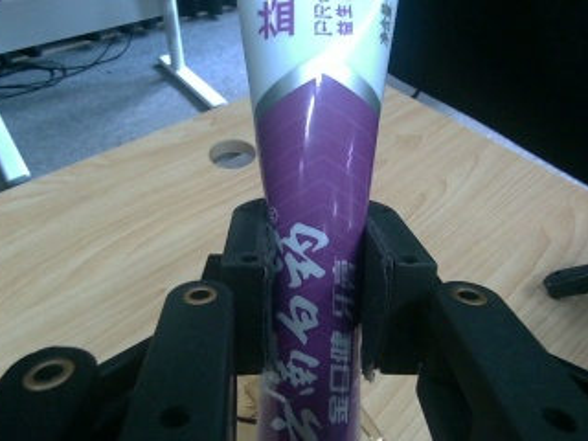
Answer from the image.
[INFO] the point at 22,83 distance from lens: 1654 millimeters
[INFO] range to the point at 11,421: 48 millimeters
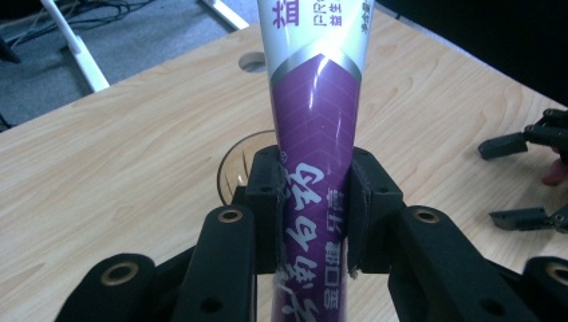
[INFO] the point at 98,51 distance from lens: 1469 millimeters
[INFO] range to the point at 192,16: 1656 millimeters
